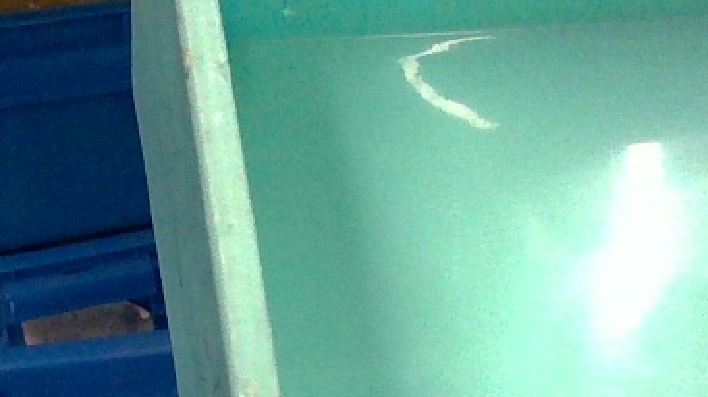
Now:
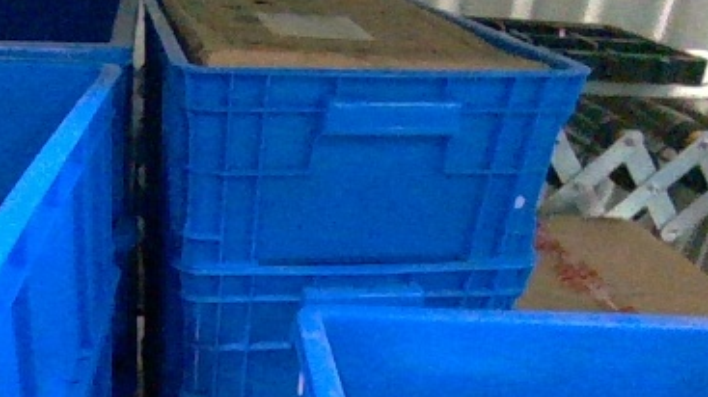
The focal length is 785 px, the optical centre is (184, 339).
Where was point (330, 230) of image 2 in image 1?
[19, 214]
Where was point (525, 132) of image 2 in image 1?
hidden
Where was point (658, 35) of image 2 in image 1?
out of view
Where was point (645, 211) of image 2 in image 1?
hidden
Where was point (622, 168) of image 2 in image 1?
hidden
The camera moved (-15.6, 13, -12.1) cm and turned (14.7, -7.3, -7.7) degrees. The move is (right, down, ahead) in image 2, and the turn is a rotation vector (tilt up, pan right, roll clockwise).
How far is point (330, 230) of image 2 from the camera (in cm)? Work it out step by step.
Match in image 1: (19, 214)
Lens distortion: small
With the camera's turn undone = (19, 214) rotated by (-14.7, 7.3, 7.7) degrees = (127, 403)
Parallax in x = 127 − 330 = -203 px
Pixels from centre = 127 − 184 = -57 px
Depth = (focal length × move right − pixels from centre × move ahead) / parallax = (785 × (-15.6) − (-57) × (-12.1)) / (-203) = (-12246 − 689.7) / (-203) = -12935.7 / (-203) = 63.7 cm
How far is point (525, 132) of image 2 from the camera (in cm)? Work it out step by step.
Match in image 1: hidden, so can't triangulate
Estimated depth ≈ 61.5 cm
